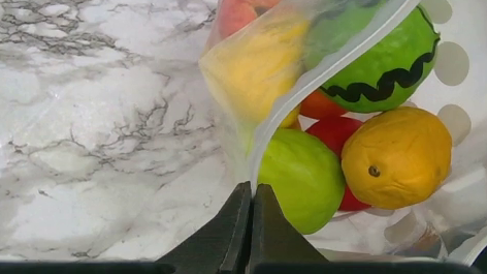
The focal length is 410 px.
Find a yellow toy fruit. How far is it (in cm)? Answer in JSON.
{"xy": [397, 156], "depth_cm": 22.3}
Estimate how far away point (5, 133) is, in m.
0.373
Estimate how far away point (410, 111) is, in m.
0.236
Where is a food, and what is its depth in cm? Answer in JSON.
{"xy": [317, 107], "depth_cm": 25.4}
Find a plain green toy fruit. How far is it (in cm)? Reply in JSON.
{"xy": [303, 172], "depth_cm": 23.3}
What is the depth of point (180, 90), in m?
0.416
